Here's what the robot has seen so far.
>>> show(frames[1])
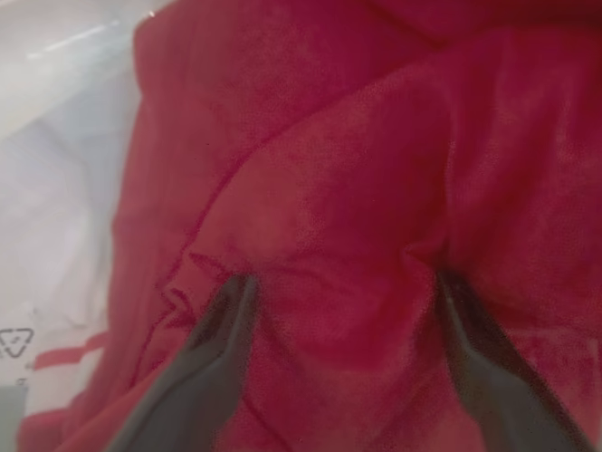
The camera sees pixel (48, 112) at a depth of 14.4 centimetres.
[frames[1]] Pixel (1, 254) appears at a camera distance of 14.7 centimetres.
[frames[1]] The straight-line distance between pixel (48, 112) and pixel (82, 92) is 1.2 centimetres.
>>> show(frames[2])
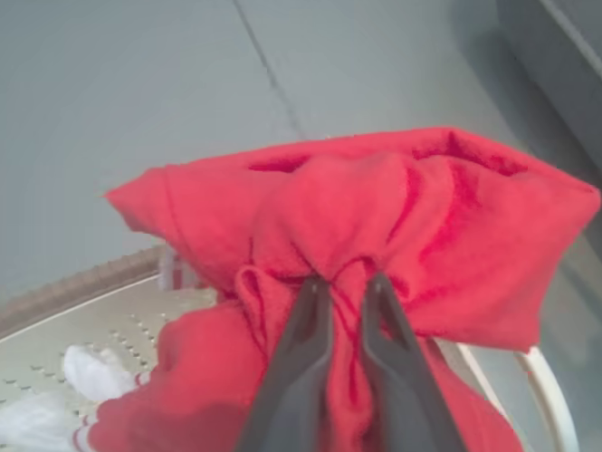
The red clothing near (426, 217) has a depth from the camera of 10.4 centimetres.
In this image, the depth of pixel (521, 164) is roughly 11.7 centimetres.
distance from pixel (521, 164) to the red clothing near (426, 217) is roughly 3.6 centimetres
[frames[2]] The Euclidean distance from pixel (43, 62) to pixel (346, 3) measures 33.9 centimetres.
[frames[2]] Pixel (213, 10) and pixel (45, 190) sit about 26.8 centimetres from each other.
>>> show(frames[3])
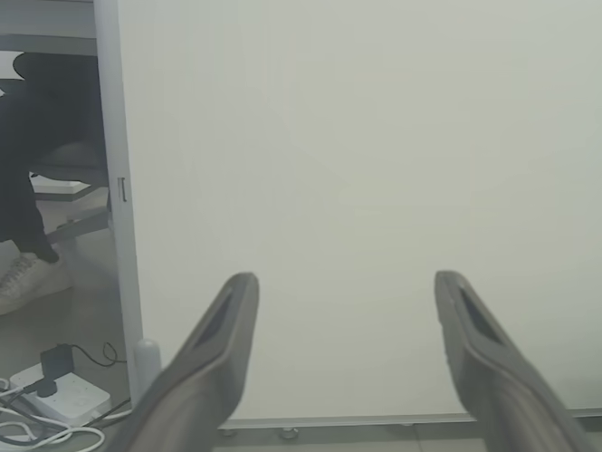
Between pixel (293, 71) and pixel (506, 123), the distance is 32.5 centimetres.
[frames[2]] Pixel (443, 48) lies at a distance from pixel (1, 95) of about 47.1 centimetres.
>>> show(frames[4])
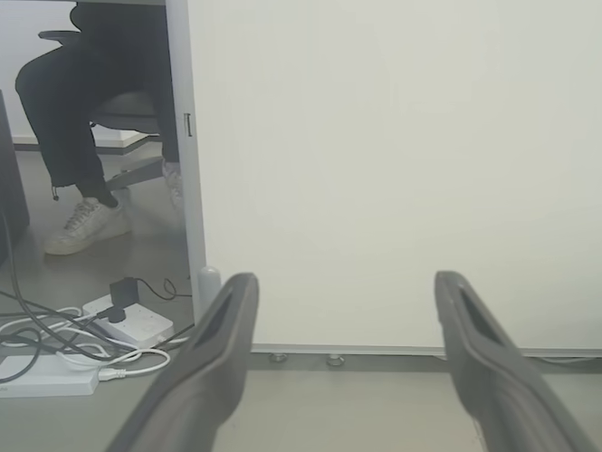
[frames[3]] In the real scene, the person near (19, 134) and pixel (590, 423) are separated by 160.1 centimetres, point to point.
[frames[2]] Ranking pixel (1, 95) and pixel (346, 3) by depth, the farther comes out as pixel (346, 3).
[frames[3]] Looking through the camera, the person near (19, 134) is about 131.2 centimetres away.
